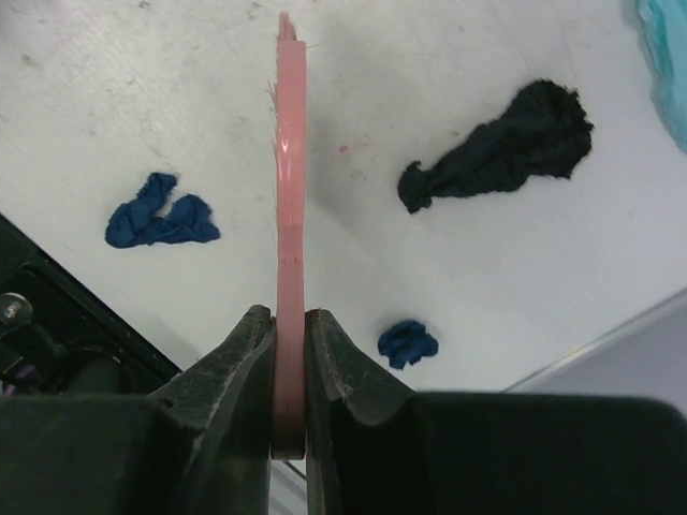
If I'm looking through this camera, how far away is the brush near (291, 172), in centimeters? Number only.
15.1
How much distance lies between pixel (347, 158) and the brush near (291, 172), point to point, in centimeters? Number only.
17.2
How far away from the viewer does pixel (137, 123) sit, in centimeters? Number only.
29.2
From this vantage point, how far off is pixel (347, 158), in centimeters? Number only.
31.8
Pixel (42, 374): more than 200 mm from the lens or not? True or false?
true
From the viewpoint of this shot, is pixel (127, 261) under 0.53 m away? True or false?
true
